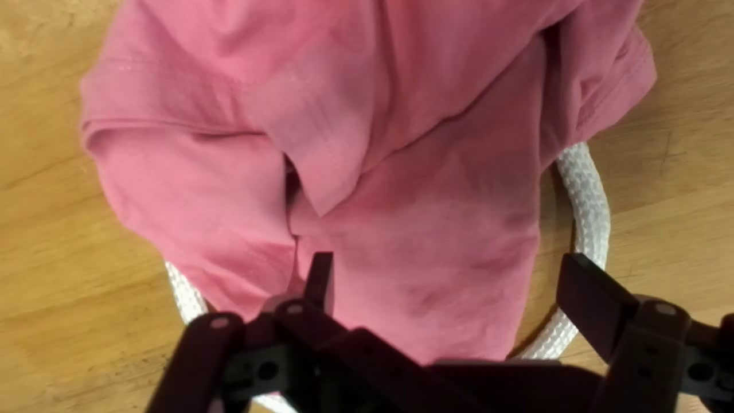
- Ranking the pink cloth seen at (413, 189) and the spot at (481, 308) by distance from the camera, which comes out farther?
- The spot at (481, 308)
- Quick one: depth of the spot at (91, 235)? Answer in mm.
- 212 millimetres
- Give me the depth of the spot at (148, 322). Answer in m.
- 0.232 metres
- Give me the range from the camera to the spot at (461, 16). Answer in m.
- 0.130 metres
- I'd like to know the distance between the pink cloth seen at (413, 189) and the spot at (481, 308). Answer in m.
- 0.071 metres
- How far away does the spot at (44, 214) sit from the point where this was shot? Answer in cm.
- 20.8 centimetres
